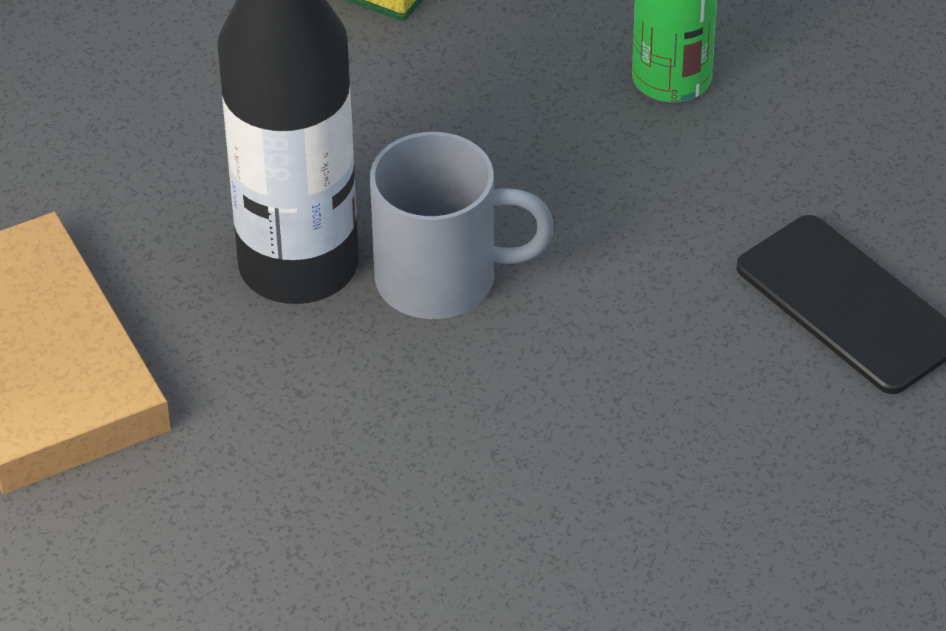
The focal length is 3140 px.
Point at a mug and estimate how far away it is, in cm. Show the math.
Location: (442, 247)
Edge pixels: (382, 151), (491, 284)
Size in pixels = √((491 − 382)² + (284 − 151)²) = 172 px
Physical size ≈ 10.9 cm
Distance from the camera = focal length × physical size / size in pixels = 3140 × 10.9 / 172 = 199.0 cm
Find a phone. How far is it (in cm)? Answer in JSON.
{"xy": [848, 303], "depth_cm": 192.8}
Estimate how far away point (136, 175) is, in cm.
201.9
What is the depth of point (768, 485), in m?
1.84
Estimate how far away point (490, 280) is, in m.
1.94
